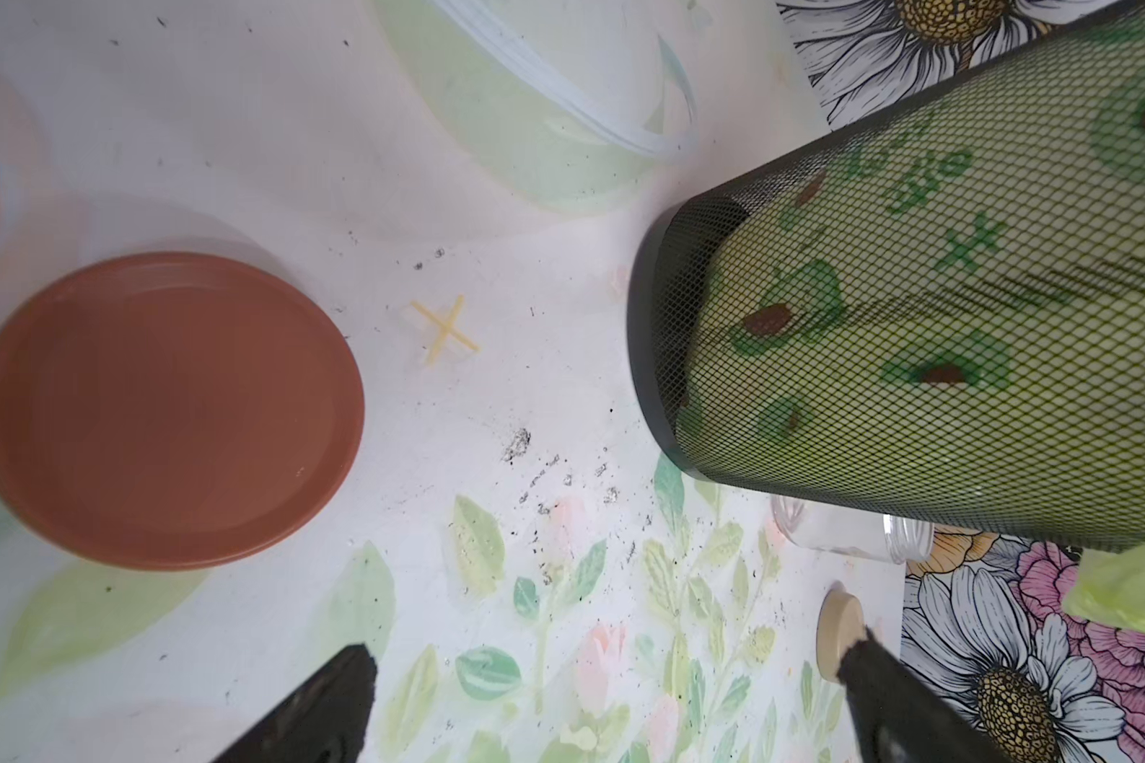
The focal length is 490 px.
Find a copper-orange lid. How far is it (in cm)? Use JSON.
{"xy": [168, 412], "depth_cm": 12.5}
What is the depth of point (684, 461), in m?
0.304
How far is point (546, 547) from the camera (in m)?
0.236
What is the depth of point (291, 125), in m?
0.163
